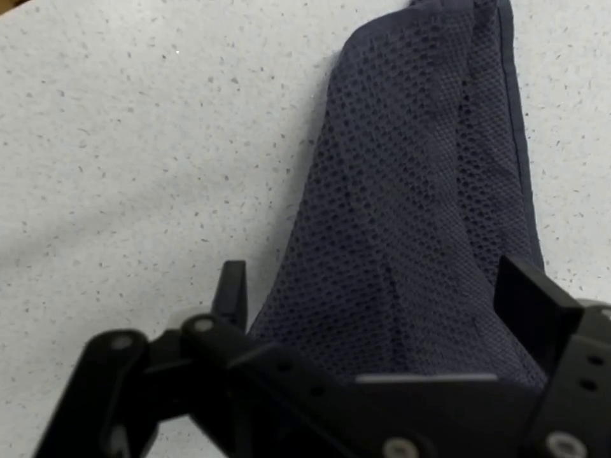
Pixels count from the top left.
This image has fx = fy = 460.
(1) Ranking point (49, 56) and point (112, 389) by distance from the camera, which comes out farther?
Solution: Seen from the camera, of point (49, 56) and point (112, 389) the further one is point (49, 56).
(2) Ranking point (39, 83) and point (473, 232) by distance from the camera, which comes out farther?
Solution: Seen from the camera, of point (39, 83) and point (473, 232) the further one is point (473, 232).
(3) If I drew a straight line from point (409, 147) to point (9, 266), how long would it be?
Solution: Point (409, 147) and point (9, 266) are 0.228 m apart.
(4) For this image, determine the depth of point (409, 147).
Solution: In this image, the depth of point (409, 147) is roughly 0.247 m.
